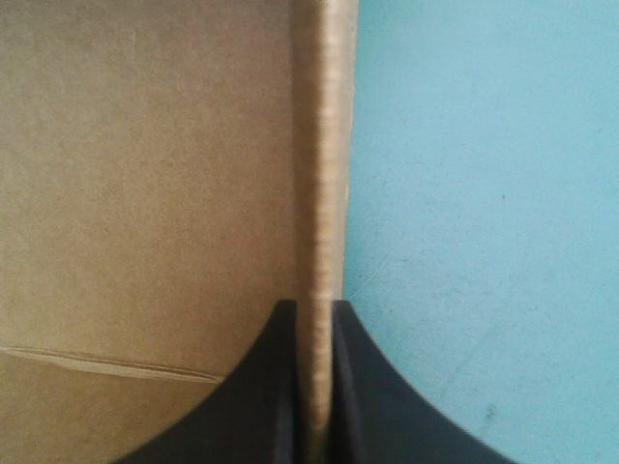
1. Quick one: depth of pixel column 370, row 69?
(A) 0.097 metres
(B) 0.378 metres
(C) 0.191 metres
B
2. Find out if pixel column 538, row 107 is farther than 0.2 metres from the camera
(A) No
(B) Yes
B
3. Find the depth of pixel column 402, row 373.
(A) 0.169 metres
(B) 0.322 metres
B
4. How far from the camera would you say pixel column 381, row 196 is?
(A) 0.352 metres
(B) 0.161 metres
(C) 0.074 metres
A
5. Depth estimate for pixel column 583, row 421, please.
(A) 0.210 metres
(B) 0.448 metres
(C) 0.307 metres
C
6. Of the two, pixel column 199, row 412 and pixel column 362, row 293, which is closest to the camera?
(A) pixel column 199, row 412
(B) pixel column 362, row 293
A
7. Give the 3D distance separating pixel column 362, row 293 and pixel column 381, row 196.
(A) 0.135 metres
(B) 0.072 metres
B
